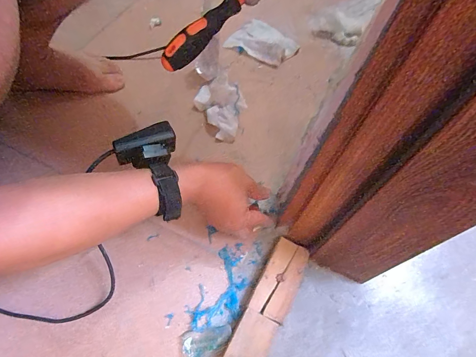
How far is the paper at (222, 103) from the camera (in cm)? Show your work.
Endpoints: (200, 87), (235, 139)
True span ≈ 10.8 cm
Span in the image = √((235 − 200)² + (139 − 87)²) = 63 px
Focal length ≈ 300 px
Depth = focal length × true span / span in the image = 300 × 10.8 / 63 = 51.4 cm
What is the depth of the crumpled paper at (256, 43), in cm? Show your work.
Endpoints: (235, 31), (294, 55)
True span ≈ 13.3 cm
Span in the image = √((294 − 235)² + (55 − 31)²) = 64 px
Depth = focal length × true span / span in the image = 300 × 13.3 / 64 = 62.3 cm
